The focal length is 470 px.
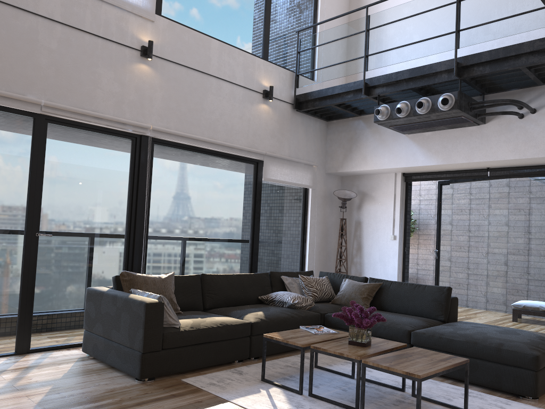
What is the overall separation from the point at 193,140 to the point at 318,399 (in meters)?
3.05

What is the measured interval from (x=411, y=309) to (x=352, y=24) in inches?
135

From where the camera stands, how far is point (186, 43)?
16.7ft

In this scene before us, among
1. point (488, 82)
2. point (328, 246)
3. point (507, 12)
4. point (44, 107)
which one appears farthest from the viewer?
point (328, 246)

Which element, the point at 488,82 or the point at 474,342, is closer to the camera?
the point at 474,342

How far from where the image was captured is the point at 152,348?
3.41 metres

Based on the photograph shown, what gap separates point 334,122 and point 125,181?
10.7 feet

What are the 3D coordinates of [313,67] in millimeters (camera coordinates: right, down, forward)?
(534, -1862, 6110)

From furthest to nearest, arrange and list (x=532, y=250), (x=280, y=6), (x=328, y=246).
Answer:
(x=328, y=246)
(x=280, y=6)
(x=532, y=250)

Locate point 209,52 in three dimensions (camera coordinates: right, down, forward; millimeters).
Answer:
(-704, -1787, 5316)

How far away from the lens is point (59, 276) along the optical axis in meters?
4.22

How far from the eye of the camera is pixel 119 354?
3582 millimetres

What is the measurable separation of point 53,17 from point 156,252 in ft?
7.79

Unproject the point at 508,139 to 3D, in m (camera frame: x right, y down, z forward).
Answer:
(2.54, -0.78, 5.07)

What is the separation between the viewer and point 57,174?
4.21m

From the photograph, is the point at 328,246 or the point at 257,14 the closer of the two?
the point at 257,14

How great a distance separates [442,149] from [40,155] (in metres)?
4.29

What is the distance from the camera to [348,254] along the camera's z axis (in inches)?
271

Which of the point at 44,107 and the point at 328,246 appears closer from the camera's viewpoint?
the point at 44,107

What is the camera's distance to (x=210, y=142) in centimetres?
528

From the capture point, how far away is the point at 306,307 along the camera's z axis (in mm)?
4945

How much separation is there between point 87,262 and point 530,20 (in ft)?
15.2

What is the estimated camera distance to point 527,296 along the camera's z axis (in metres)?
5.62
